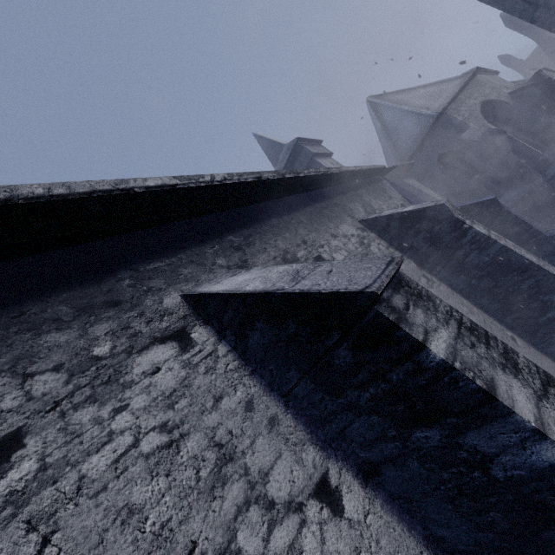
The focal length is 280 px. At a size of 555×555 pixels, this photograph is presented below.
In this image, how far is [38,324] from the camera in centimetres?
188

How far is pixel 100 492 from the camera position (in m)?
1.43

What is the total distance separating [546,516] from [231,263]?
292 cm

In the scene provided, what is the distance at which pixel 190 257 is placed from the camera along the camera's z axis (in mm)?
2938

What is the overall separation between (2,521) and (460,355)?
2.33m

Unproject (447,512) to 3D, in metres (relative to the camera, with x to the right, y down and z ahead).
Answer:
(1.08, 1.49, 1.76)

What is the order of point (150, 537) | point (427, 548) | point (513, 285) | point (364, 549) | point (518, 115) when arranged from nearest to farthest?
point (150, 537), point (364, 549), point (427, 548), point (513, 285), point (518, 115)

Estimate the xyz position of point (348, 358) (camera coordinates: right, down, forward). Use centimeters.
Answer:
(45, 51, 175)

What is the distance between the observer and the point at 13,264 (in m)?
2.11

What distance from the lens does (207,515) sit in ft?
5.03

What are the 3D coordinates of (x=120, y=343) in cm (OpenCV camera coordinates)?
(-114, 48, 201)

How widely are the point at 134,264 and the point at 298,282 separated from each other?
161 cm

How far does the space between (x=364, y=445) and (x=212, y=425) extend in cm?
107

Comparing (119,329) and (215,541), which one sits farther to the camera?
(119,329)

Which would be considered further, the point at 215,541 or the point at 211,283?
the point at 211,283

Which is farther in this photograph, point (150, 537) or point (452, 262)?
point (452, 262)

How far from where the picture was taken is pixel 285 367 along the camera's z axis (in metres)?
2.06

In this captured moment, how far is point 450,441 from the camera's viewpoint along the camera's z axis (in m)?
1.57

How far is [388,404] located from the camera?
1.71 metres

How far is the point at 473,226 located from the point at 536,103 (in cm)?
1329

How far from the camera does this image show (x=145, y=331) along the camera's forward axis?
2.15 metres

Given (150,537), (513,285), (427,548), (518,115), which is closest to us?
(150,537)

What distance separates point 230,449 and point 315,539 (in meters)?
0.71
